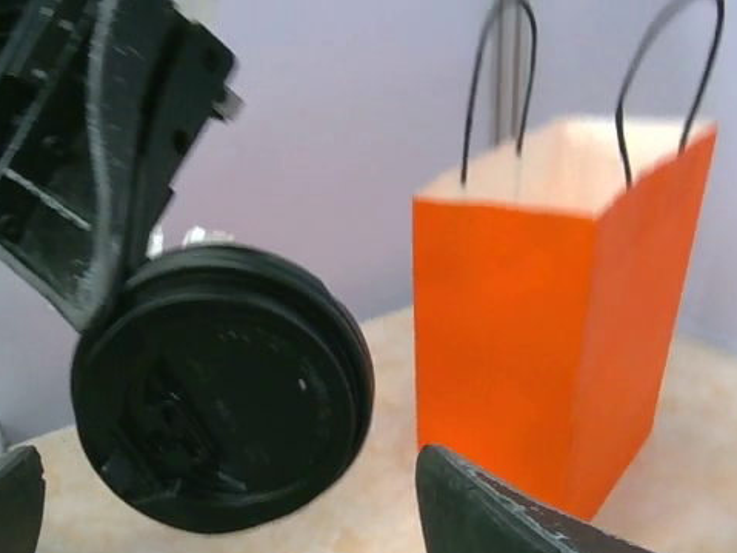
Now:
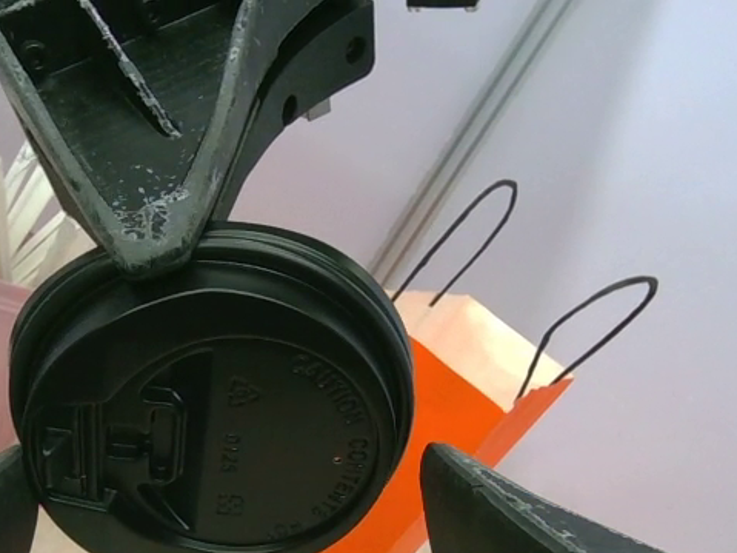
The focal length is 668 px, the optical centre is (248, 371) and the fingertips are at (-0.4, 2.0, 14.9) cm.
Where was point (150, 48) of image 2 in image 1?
[72, 169]
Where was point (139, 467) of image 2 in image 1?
[179, 454]
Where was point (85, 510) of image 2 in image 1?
[163, 500]
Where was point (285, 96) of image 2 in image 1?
[169, 135]
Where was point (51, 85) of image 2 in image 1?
[28, 234]
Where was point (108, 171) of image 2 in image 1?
[61, 274]
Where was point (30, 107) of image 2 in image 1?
[9, 263]
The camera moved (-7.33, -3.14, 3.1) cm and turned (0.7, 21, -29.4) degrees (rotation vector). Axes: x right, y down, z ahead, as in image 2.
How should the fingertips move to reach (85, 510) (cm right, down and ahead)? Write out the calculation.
Same point in image 1: (163, 500)
Lens distortion: small
With the camera's turn undone = (163, 500) rotated by (-0.7, -21, 29.4) degrees = (-166, 392)
Shift in x = -166 - 85 = -251 px
Pixels from centre = -166 - 248 = -414 px
Depth = (focal length · move right - pixels from centre · move ahead) / shift = (668 · (-7.33) - (-414) · 3.1) / (-251) = (-4896.44 - (-1283.4)) / (-251) = -3613.04 / (-251) = 14.4 cm
Right of the camera = (x - centre x) · depth / focal length = (85 - 248) · 14.4 / 668 = -3.5 cm
Down from the camera = (y - centre y) · depth / focal length = (510 - 371) · 14.4 / 668 = 3.0 cm
From the fingertips = (right, down, depth) - fingertips = (-3.5, 3.0, 14.4) - (-0.4, 2.0, 14.9) = (-3.1, 1.0, -0.5) cm
Between the fingers? maybe
